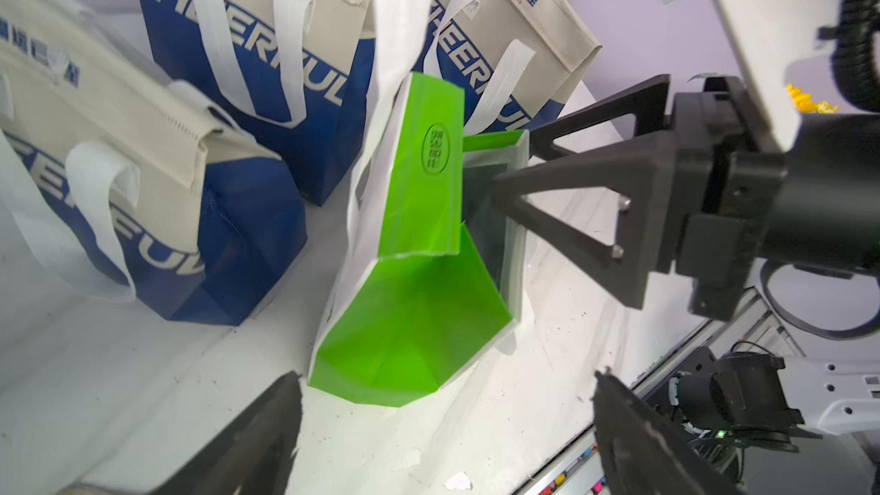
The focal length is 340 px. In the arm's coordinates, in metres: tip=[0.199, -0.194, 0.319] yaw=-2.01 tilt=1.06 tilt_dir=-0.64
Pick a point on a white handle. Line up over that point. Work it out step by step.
White handle: pixel (58, 250)
Where the gripper would land: (351, 419)
Gap right in the image ~ -0.222 m
Gap up in the image ~ 0.090 m
Image right, in the arm's axes = (cos(yaw), sin(yaw)) = (cos(-2.01), sin(-2.01)) = (-0.425, -0.905)
Image up, in the arm's axes = (-sin(yaw), cos(yaw)) = (0.905, -0.425)
Move = gap right * image right + gap up * image up = -0.222 * (-0.425, -0.905) + 0.090 * (0.905, -0.425) = (0.176, 0.163) m
New position = tip + move = (0.199, -0.194) + (0.176, 0.163) = (0.375, -0.031) m
Distance to move = sqrt(0.176**2 + 0.163**2) = 0.240 m
Already lined up (within 0.02 m)? 0.240 >= 0.02, so no
